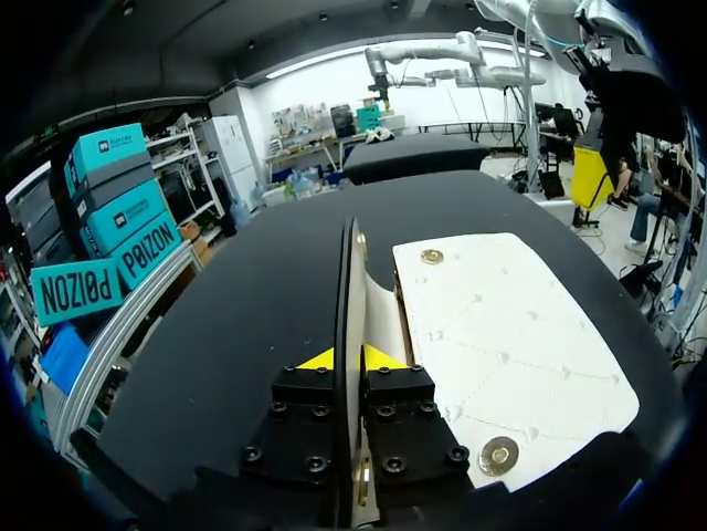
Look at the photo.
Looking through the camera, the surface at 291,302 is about 273 mm away.
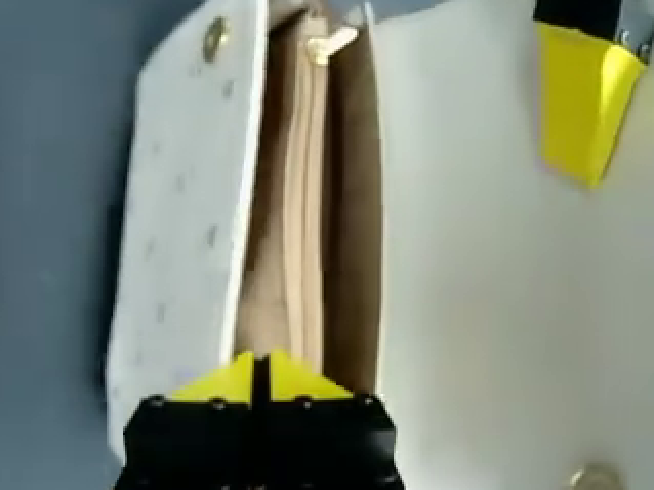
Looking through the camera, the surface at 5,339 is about 160 mm away.
